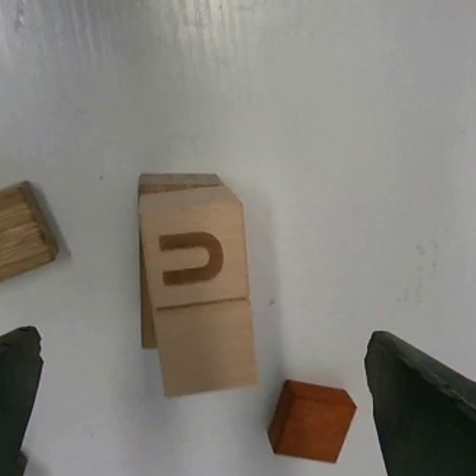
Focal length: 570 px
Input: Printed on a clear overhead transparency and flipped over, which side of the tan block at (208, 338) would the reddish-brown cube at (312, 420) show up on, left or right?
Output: Left.
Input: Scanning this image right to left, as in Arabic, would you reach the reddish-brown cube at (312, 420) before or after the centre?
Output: Before.
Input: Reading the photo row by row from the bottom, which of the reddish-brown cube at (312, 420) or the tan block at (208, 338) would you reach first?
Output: The reddish-brown cube.
